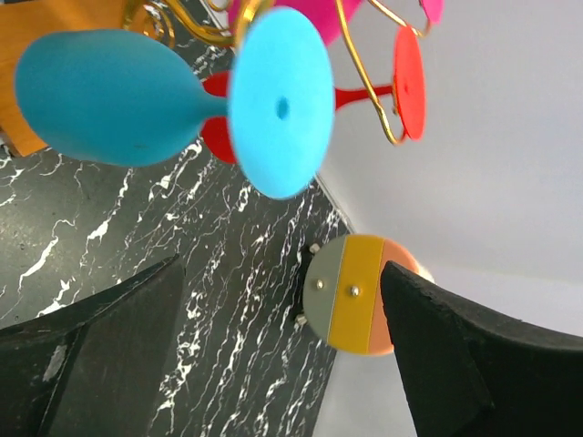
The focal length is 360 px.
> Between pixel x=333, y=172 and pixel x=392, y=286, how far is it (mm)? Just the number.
712
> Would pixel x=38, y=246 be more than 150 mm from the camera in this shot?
yep
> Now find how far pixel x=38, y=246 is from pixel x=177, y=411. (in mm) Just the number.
311
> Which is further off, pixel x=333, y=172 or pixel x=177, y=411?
pixel x=333, y=172
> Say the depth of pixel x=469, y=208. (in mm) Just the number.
770
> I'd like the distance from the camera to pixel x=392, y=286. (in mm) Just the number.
131
